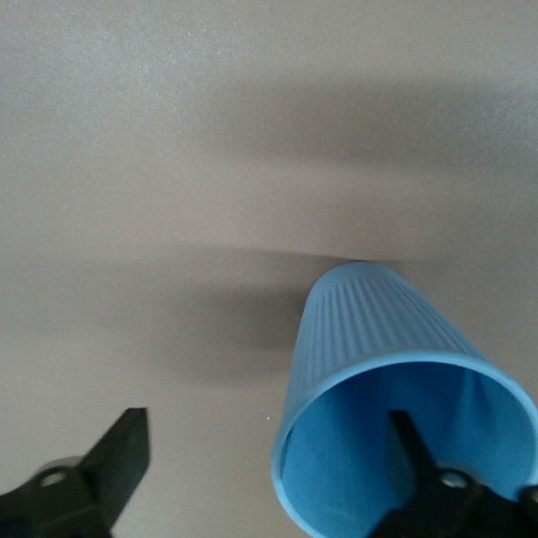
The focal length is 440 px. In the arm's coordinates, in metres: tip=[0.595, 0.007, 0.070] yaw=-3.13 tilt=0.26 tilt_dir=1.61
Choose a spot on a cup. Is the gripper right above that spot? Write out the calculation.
Cup: at (380, 337)
Where the gripper would land: (273, 338)
Offset right in the image ≈ 0.039 m
Offset up in the image ≈ 0.050 m
Image right, in the arm's axes = (cos(yaw), sin(yaw)) = (cos(-3.13), sin(-3.13)) = (-1.000, -0.012)
Image up, in the arm's axes = (-sin(yaw), cos(yaw)) = (0.012, -1.000)
Move = offset right * image right + offset up * image up = 0.039 * (-1.000, -0.012) + 0.050 * (0.012, -1.000) = (-0.038, -0.050) m
New position = tip + move = (0.595, 0.007) + (-0.038, -0.050) = (0.557, -0.043) m
Distance to move = sqrt((-0.038)^2 + (-0.050)^2) = 0.063 m
Lined up (within 0.02 m)? 0.063 >= 0.02, so no
